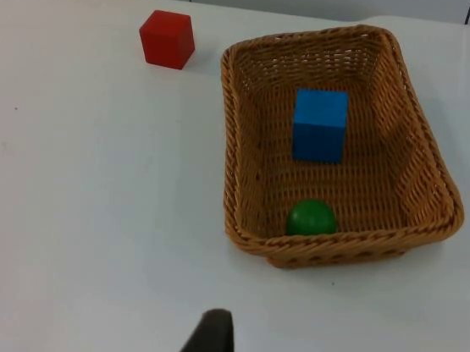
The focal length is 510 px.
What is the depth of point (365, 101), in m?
0.584
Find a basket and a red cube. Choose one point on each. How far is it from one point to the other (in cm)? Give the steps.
Basket: pixel (393, 195), depth: about 49.6 cm
Red cube: pixel (167, 38), depth: about 61.8 cm
Gap across the image: about 30.4 cm
Depth gap = 61.8 - 49.6 = 12.2 cm
Total distance = sqrt(gap across the image^2 + depth gap^2) = sqrt(30.4^2 + 12.2^2) = 32.8 cm
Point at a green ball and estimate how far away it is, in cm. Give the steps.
Pixel: (312, 217)
Edge pixels: (288, 217), (334, 217)
Size in the image = 334 - 288 = 46 px
True size: about 4.0 cm
Distance from the camera = focal length * true size / size in the image = 510 * 4.0 / 46 = 44.3 cm
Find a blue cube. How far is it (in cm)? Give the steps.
Pixel: (321, 110)
Edge pixels: (317, 160), (322, 90)
Size in the image = sqrt((322 - 317)^2 + (160 - 90)^2) = 70 px
True size: about 6.9 cm
Distance from the camera = focal length * true size / size in the image = 510 * 6.9 / 70 = 50.3 cm
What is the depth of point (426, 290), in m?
0.445
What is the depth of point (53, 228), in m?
0.499
